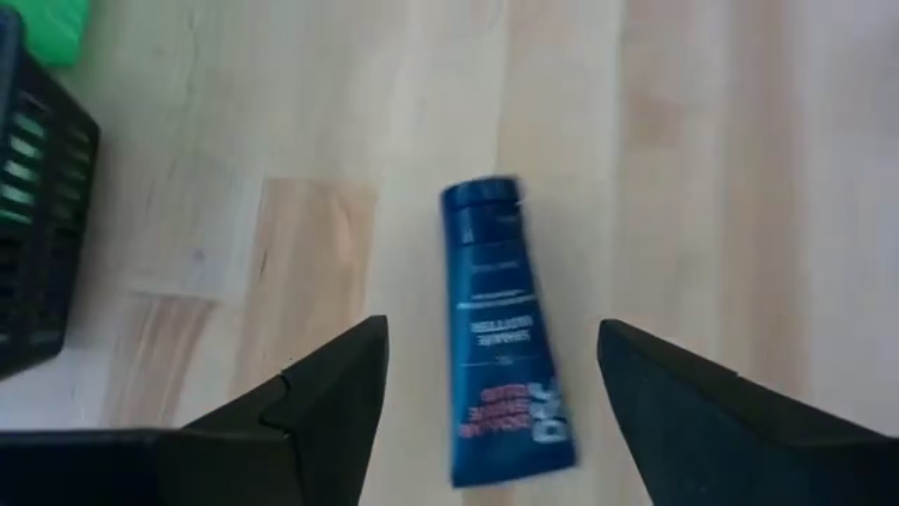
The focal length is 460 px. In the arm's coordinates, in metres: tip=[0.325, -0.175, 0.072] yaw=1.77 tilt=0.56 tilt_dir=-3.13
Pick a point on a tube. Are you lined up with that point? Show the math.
Tube: pixel (502, 331)
Going straight down, the gripper lands at: (466, 342)
Gap right in the image ≈ 0.012 m
Gap up in the image ≈ 0.004 m
Image right, in the arm's axes = (cos(yaw), sin(yaw)) = (cos(1.77), sin(1.77)) = (-0.198, 0.980)
Image up, in the arm's axes = (-sin(yaw), cos(yaw)) = (-0.980, -0.198)
Move = gap right × image right + gap up × image up = 0.012 × (-0.198, 0.980) + 0.004 × (-0.980, -0.198) = (-0.006, 0.011) m
New position = tip + move = (0.325, -0.175) + (-0.006, 0.011) = (0.319, -0.164) m
Length of the move = √((-0.006)² + 0.011²) = 0.013 m
Lined up (within 0.02 m)? 0.013 < 0.02, so yes
